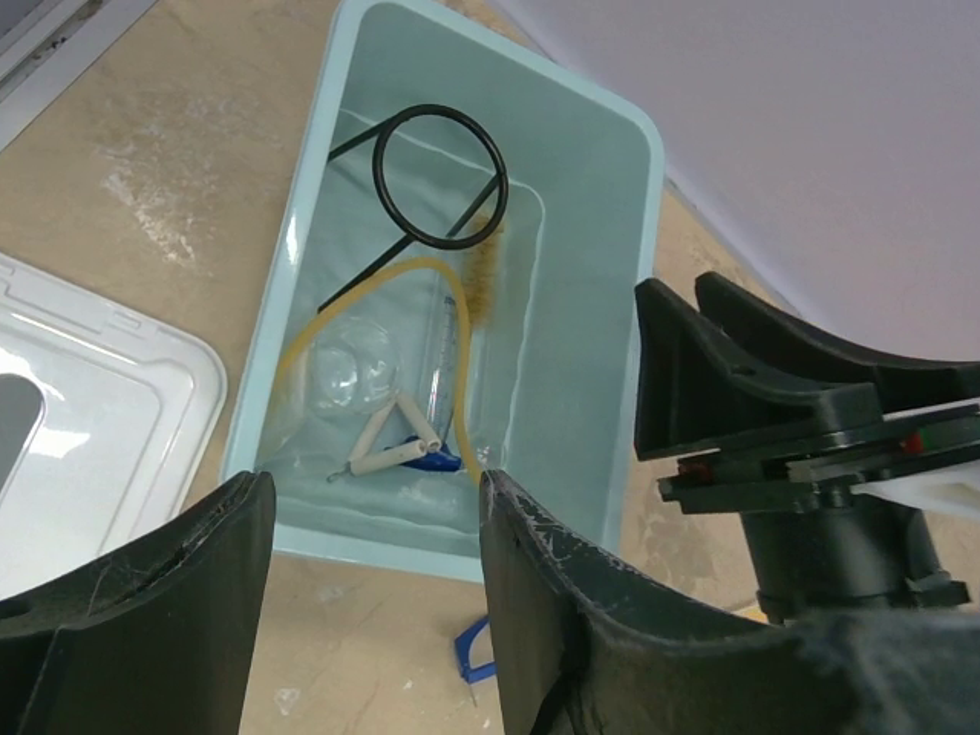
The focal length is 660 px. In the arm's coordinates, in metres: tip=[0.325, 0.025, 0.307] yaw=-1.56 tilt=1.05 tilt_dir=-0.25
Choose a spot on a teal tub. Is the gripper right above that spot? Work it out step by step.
Teal tub: at (429, 52)
Where the gripper would land: (206, 480)
Offset right in the image ≈ 0.092 m
Offset up in the image ≈ 0.237 m
Image right, in the arm's axes = (cos(yaw), sin(yaw)) = (cos(-1.56), sin(-1.56)) = (0.011, -1.000)
Image up, in the arm's axes = (-sin(yaw), cos(yaw)) = (1.000, 0.011)
Move = offset right * image right + offset up * image up = 0.092 * (0.011, -1.000) + 0.237 * (1.000, 0.011) = (0.238, -0.089) m
Target = tip + move = (0.325, 0.025) + (0.238, -0.089) = (0.563, -0.064) m
Length of the move = sqrt(0.238^2 + (-0.089)^2) = 0.254 m
Lined up (within 0.02 m)? 0.254 >= 0.02, so no
